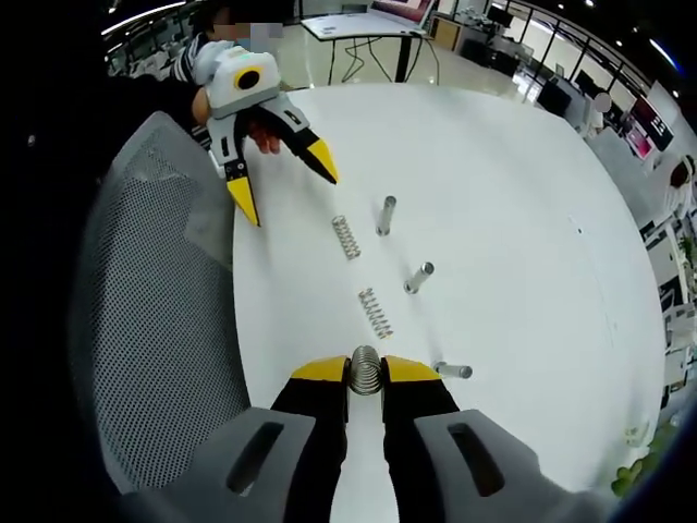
[INFO] nearer of the loose springs at 375,313 and the spring at 365,363: The spring
[INFO] nearer of point 506,203 and point 257,123: Point 257,123
[INFO] nearer of point 380,107 and point 500,323: Point 500,323
[INFO] nearer of point 379,223 and point 406,343: Point 406,343
[INFO] distance the loose springs at 375,313 to the spring at 365,363: 11.9 centimeters
[INFO] point 379,223 → point 406,343 length: 13.4 centimeters
